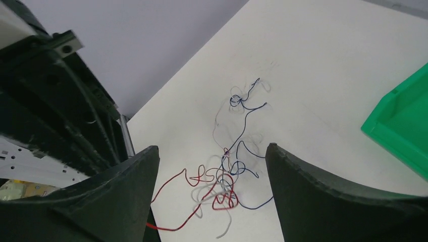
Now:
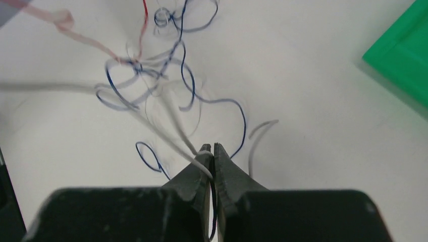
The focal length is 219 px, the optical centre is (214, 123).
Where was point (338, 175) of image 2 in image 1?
hidden
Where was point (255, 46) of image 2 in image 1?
[293, 118]
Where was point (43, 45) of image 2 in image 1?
[163, 118]
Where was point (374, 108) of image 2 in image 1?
[376, 162]
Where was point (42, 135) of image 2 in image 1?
[164, 174]
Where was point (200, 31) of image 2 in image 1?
[258, 109]
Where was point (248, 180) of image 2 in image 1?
on the gripper
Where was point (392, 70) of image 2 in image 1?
[379, 138]
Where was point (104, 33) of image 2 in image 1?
[199, 110]
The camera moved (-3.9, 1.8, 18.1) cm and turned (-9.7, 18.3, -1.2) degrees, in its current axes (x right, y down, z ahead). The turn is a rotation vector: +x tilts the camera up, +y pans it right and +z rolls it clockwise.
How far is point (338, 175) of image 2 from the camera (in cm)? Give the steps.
Same point in image 1: hidden, so can't triangulate
Depth ~ 23.1 cm
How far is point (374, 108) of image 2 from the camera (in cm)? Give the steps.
Same point in image 1: (376, 162)
Lens distortion: small
Without the rotation = (376, 162) rotated by (9.7, -18.3, 1.2) degrees = (284, 123)
Shift in x = 284 - 374 = -90 px
Pixels from centre = 284 - 214 = 70 px
Depth = (focal length * move right - pixels from centre * move ahead) / shift = (219 * (-3.9) - 70 * 18.1) / (-90) = (-854.1 - 1267) / (-90) = -2121.1 / (-90) = 23.6 cm
